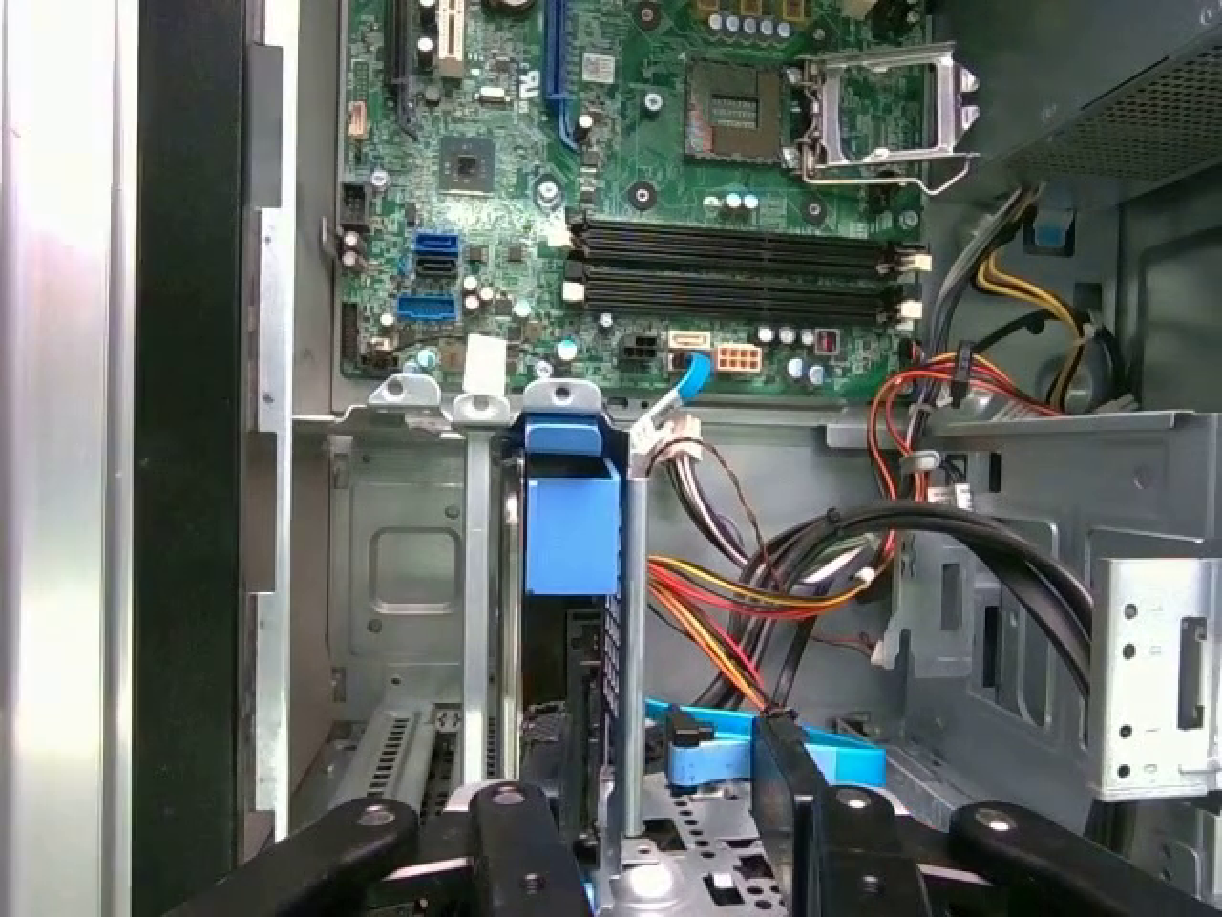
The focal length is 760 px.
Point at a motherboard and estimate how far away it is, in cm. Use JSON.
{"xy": [569, 186], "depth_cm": 30.9}
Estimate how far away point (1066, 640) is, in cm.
22.1
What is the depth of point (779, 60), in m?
0.320
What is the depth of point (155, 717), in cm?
14.2
